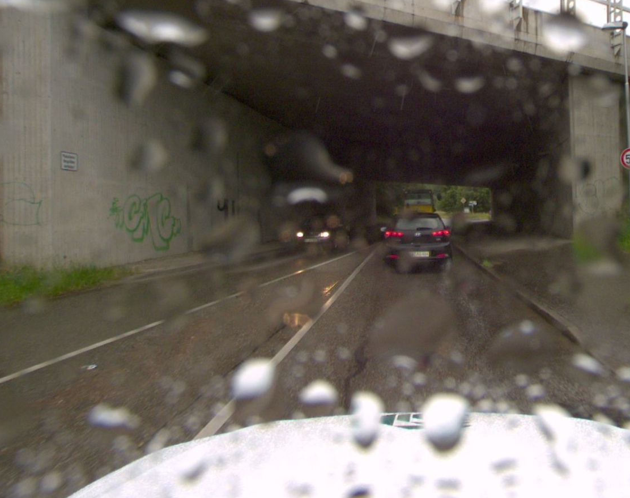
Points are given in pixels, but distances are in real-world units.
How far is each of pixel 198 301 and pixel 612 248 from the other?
11406 millimetres

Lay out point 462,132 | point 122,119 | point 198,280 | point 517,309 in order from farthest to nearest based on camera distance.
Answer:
point 462,132 > point 122,119 > point 198,280 > point 517,309

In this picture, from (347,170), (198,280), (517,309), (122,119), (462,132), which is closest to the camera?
(517,309)

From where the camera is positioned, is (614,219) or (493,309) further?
(614,219)

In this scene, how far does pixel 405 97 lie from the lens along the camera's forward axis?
2433 centimetres

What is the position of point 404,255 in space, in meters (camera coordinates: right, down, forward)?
(2.15, 0.15, 12.67)

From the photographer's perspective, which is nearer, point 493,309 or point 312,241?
point 493,309

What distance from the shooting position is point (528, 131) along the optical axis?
3108 centimetres

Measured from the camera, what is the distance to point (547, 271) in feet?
36.1

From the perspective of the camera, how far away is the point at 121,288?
39.4ft

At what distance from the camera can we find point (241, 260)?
58.8 feet

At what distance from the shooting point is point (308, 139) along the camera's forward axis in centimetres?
4080

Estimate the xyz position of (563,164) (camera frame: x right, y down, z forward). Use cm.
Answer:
(1033, -342, 2113)

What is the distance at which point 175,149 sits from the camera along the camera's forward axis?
1976 cm

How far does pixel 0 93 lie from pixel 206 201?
8.89 meters

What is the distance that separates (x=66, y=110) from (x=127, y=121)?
8.42 ft

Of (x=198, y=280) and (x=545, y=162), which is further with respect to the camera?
(x=545, y=162)

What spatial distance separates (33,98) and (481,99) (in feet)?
56.3

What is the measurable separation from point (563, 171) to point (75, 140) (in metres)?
17.5

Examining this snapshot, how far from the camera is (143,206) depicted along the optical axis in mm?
17880

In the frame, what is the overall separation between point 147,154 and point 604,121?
55.5 feet

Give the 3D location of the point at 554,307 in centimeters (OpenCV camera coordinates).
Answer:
(331, 81, 716)

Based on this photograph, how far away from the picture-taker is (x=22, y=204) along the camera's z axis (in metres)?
14.1
